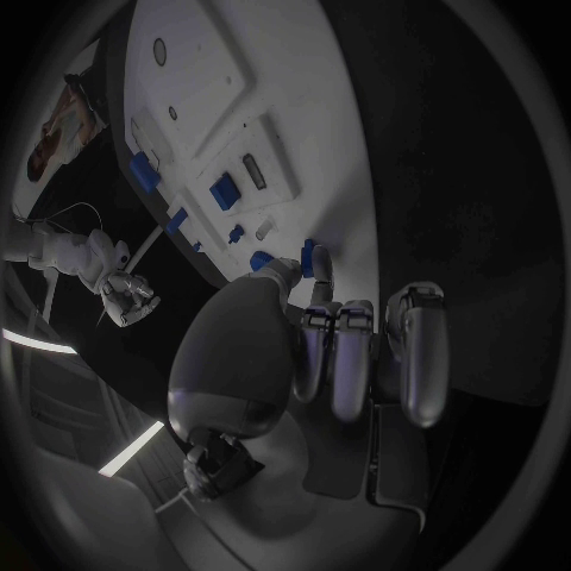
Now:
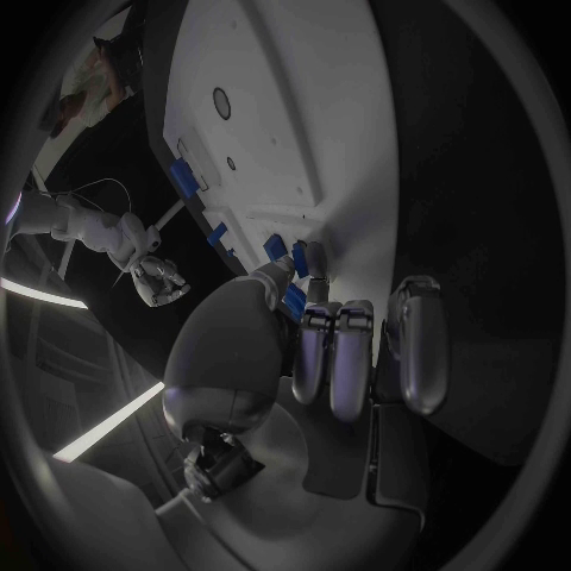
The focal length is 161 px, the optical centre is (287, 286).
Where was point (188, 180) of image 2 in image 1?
[147, 172]
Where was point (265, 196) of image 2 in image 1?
[204, 126]
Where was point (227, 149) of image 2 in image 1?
[168, 99]
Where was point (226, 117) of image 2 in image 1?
[163, 61]
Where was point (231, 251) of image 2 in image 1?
[197, 245]
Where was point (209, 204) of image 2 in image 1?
[171, 196]
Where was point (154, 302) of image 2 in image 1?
[123, 321]
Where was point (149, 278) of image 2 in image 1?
[118, 296]
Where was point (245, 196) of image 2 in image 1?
[190, 147]
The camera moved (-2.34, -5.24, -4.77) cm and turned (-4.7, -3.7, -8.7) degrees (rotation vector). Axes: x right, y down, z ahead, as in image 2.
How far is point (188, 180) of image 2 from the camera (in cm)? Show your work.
In image 1: (147, 172)
Lens distortion: too large to triangulate
Depth by eye ≈ 23.3 cm
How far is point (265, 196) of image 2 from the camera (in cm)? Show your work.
In image 1: (204, 126)
Lens distortion: too large to triangulate
Depth by eye ≈ 13.6 cm
